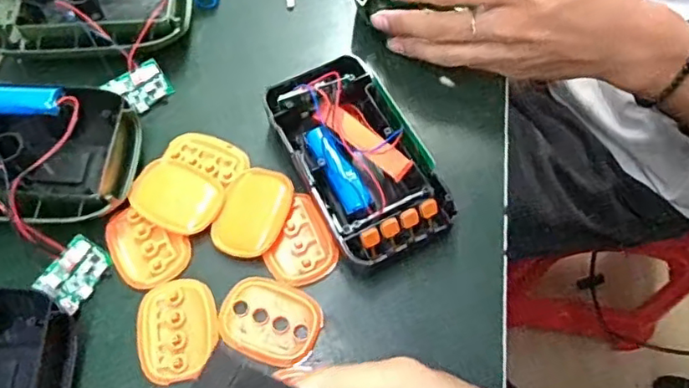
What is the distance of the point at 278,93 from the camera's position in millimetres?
401

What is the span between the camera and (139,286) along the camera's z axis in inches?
14.53

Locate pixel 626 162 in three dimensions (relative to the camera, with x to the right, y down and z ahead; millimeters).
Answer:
(284, -32, 583)

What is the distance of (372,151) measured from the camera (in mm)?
379

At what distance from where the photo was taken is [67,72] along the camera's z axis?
48.2cm

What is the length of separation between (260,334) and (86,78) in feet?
0.92

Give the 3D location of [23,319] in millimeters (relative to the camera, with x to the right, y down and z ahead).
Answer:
(-205, 81, 371)

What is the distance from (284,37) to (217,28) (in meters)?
0.06

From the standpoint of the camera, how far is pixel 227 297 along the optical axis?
0.37 metres

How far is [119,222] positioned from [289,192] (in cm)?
11.4

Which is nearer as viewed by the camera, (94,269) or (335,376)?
(335,376)

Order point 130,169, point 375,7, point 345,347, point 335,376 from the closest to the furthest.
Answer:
point 335,376 < point 345,347 < point 130,169 < point 375,7

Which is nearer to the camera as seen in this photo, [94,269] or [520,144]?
[94,269]

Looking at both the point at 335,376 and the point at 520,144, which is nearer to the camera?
the point at 335,376

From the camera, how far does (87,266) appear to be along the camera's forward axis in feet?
1.22

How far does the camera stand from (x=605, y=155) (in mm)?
593

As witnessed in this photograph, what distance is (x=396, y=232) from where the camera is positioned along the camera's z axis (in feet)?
1.17

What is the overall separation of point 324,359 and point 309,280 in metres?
0.05

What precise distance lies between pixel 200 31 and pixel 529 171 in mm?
356

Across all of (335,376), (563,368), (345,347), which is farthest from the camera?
(563,368)

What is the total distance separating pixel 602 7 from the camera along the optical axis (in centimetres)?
37.6

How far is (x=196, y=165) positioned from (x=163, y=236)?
2.15 inches

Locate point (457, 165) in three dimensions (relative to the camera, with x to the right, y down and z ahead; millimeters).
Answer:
(81, -21, 415)
